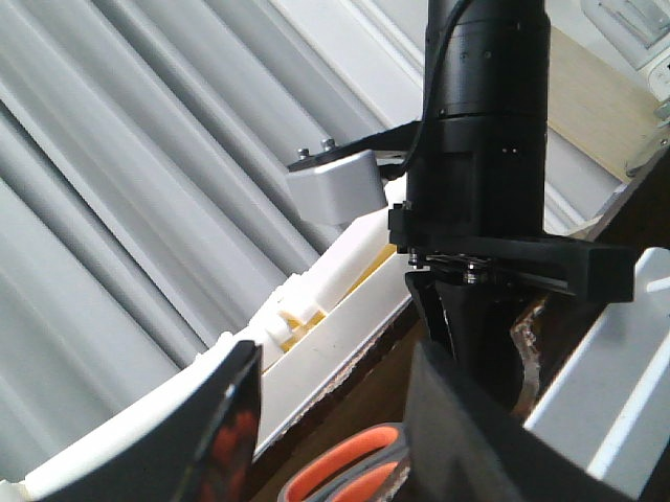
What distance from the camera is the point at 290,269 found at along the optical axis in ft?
2.98

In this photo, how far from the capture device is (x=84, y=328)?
0.77m

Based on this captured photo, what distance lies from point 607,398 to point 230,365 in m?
0.14

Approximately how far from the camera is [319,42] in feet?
3.61

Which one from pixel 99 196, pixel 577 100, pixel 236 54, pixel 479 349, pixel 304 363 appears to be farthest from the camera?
pixel 577 100

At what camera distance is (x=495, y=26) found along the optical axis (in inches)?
8.45

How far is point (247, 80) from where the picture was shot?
1.01 metres

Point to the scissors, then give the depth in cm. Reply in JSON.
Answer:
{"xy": [345, 477], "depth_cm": 20.8}

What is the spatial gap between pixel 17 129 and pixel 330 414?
0.81 meters

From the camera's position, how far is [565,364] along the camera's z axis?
0.596 ft

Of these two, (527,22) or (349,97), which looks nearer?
(527,22)

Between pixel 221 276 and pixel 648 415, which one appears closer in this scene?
pixel 648 415

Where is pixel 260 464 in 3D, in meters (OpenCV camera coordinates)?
(-0.038, 0.119, 0.262)

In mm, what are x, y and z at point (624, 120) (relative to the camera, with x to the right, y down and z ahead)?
(636, -241, 1148)

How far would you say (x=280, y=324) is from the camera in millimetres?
301

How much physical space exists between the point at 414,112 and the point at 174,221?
55.4 centimetres

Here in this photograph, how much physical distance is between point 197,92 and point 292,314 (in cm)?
76.0

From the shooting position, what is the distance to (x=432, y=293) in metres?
0.26
